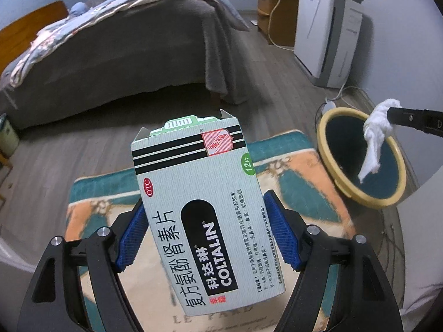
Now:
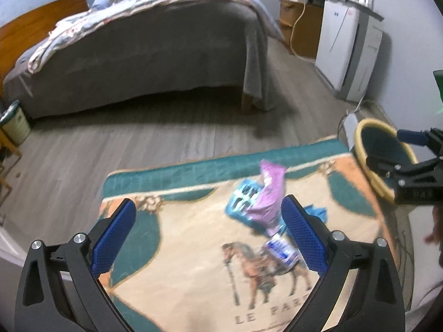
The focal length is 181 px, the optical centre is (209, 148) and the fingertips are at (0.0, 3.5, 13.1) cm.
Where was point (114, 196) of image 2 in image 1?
[75, 201]
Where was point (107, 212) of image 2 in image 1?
[70, 216]
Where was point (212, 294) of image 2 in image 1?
[152, 291]
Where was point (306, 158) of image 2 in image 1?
[253, 157]
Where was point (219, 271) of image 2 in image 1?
[158, 270]
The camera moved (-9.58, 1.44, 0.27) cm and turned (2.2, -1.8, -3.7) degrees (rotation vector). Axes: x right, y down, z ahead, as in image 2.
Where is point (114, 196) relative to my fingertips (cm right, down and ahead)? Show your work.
In image 1: (75, 201)
Lens distortion: too large to triangulate
Estimated depth ≈ 28.4 cm
Right of the camera ≈ -17.2 cm
Down from the camera ≈ 8.6 cm
From the fingertips = (right, down, depth) - fingertips = (-17.2, 8.6, 28.4) - (0.0, 3.5, 13.1) = (-17.2, 5.1, 15.3) cm
Between the fingers? no
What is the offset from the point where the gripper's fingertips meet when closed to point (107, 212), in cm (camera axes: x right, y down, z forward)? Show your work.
In image 1: (70, 216)
Lens distortion: too large to triangulate
Estimated depth ≈ 26.6 cm
Right of the camera ≈ -18.0 cm
Down from the camera ≈ 11.2 cm
From the fingertips = (right, down, depth) - fingertips = (-18.0, 11.2, 26.6) - (0.0, 3.5, 13.1) = (-18.0, 7.7, 13.5) cm
Between the fingers? no
